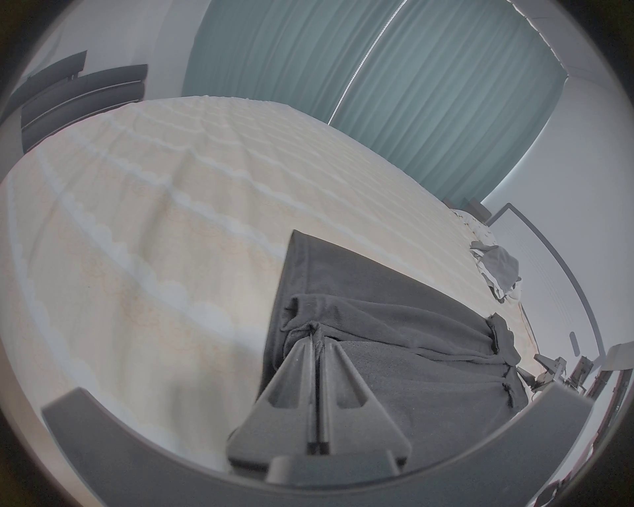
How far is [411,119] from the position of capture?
3.555 feet

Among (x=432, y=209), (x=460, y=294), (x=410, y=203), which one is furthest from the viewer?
(x=432, y=209)

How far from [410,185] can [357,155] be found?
0.389 meters

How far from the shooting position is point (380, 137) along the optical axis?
49.63 inches

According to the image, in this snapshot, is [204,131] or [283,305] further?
[204,131]

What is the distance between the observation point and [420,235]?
34.9 cm

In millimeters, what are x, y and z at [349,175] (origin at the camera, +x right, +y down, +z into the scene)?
(77, -183, 375)

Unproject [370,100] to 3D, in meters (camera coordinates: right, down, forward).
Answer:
(0.440, -1.251, 1.069)

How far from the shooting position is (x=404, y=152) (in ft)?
4.251

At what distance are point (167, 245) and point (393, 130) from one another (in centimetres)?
169.5

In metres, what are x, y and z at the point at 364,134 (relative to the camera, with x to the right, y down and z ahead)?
(0.417, -1.033, 1.277)

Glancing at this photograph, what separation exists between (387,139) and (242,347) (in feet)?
5.597

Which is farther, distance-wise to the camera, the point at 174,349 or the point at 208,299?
the point at 208,299

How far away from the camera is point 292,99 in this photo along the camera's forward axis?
1160mm

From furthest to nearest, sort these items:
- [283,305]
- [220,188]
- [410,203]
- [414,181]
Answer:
[414,181] > [410,203] > [220,188] > [283,305]

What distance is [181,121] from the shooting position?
230 millimetres

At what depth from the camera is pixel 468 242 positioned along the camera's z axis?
702 millimetres

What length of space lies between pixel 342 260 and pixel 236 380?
0.131 metres

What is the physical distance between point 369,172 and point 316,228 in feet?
1.365

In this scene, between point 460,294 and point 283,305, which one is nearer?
point 283,305

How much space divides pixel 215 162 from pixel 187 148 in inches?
2.25

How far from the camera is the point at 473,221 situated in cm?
102.5

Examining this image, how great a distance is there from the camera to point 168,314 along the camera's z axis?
7.7 centimetres
